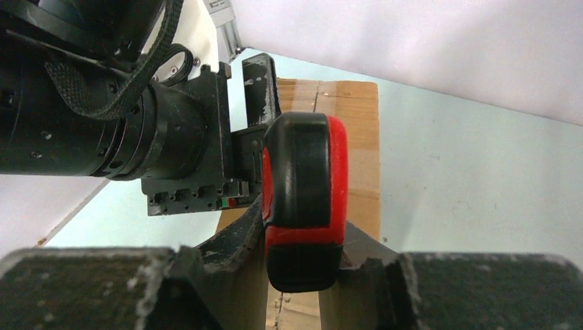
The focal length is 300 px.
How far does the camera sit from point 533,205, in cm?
45.4 centimetres.
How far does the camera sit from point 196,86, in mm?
192 millimetres.
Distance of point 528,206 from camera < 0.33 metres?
No.
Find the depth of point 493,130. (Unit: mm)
552 millimetres.
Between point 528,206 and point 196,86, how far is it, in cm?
51.4 centimetres.
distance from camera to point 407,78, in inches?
25.9 inches.
